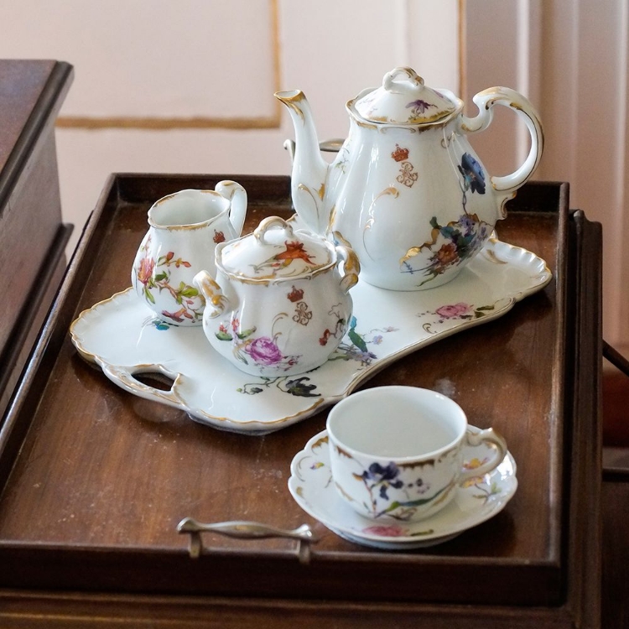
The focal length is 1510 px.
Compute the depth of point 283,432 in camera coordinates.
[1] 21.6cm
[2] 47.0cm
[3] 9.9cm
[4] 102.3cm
4
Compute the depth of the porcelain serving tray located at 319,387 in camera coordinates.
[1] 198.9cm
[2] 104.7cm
2
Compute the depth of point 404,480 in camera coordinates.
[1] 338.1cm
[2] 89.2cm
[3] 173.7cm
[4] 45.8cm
2
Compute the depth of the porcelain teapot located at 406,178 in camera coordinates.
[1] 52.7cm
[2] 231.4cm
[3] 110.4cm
3
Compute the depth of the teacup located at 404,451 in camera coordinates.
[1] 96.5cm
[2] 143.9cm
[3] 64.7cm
1
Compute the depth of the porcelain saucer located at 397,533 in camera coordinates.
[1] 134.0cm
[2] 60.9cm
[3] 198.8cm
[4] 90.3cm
4
